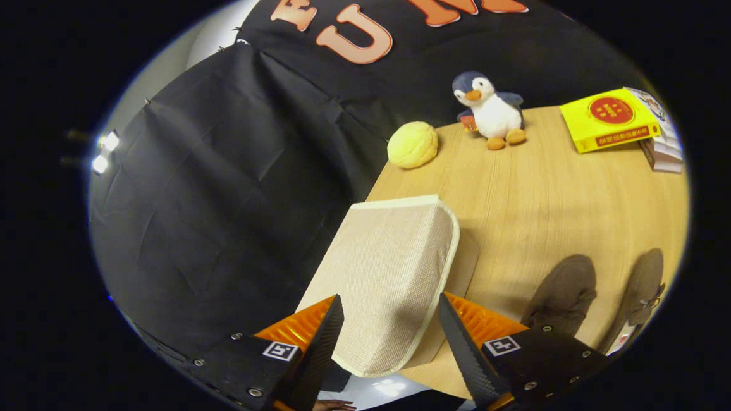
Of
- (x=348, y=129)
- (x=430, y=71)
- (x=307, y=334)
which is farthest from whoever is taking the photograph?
(x=348, y=129)

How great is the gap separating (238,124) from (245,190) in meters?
0.391

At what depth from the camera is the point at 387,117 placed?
90.7cm

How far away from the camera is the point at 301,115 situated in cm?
102.5

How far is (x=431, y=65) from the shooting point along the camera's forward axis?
52.9cm

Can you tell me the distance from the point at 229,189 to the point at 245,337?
966 millimetres

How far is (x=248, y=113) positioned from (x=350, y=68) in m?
0.572

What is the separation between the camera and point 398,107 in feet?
2.667

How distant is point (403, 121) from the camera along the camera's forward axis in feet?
2.874

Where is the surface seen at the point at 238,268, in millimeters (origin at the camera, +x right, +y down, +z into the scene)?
(-608, 325, 800)

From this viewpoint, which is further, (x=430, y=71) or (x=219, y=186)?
(x=219, y=186)

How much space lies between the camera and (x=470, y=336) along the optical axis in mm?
71

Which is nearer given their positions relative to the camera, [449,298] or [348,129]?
[449,298]

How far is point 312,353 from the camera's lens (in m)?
0.068

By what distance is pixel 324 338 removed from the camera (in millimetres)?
88

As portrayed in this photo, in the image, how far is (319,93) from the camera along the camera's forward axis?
0.979 m

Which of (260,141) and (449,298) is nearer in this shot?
(449,298)

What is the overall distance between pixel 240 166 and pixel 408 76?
858mm

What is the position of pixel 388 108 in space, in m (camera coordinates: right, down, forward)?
(0.094, -0.511, 0.850)

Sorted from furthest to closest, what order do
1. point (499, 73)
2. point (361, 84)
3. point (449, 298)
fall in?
point (361, 84) > point (499, 73) > point (449, 298)

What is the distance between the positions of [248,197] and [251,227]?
164mm

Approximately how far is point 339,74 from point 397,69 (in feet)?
1.022

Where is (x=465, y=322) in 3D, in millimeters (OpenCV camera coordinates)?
(53, 74, 87)
